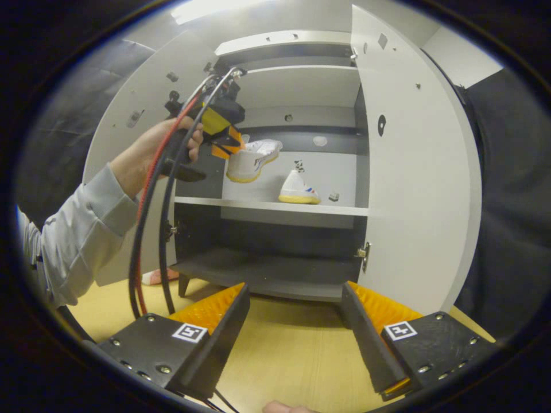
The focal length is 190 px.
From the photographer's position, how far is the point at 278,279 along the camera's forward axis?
1.308 feet

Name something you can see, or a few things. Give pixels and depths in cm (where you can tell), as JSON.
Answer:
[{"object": "held sneaker", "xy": [252, 160]}, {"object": "shelf", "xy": [248, 204], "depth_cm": 38.5}]

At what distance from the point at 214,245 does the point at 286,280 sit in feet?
1.181

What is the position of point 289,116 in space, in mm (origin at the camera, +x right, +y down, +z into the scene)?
(46, -401, 641)

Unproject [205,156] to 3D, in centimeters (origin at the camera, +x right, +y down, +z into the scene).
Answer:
(-24.3, -19.3, 58.1)

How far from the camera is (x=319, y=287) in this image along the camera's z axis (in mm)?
355

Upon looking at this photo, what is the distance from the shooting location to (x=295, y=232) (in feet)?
2.020

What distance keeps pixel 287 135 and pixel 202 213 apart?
0.440m

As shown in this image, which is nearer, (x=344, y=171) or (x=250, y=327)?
(x=250, y=327)

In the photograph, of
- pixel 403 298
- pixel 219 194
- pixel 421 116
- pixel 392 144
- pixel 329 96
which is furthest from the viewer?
pixel 219 194

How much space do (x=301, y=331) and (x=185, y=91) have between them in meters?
0.785

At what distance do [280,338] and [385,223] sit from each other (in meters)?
0.355

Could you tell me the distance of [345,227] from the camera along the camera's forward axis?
22.52 inches

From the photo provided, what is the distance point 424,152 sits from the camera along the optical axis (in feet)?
0.409

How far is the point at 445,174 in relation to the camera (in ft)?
0.314

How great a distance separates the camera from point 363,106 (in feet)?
1.328

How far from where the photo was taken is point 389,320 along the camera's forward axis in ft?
0.231

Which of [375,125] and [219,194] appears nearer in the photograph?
[375,125]
